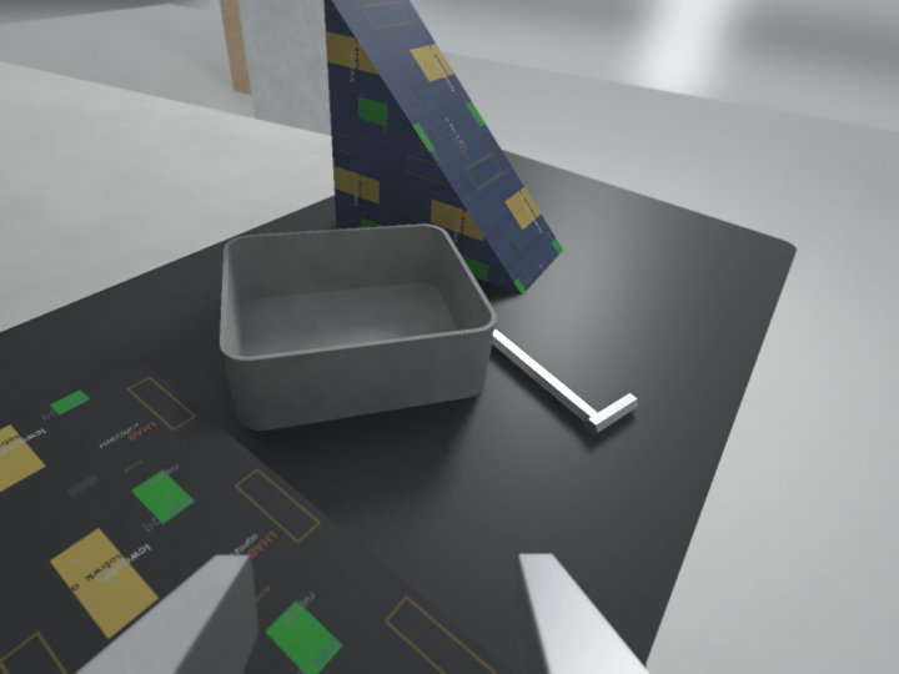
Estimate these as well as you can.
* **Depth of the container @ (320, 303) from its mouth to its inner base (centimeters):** 3.8
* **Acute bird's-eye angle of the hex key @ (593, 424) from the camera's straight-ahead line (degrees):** 41
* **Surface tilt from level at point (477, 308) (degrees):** 90
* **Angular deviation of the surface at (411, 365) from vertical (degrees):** 0
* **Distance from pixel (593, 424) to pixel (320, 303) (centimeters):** 16.0
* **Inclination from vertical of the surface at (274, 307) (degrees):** 90
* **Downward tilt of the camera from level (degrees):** 39
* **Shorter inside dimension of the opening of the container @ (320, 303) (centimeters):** 9.5
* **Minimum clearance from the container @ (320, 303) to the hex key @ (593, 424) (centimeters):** 1.0
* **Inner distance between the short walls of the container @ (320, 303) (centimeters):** 11.2
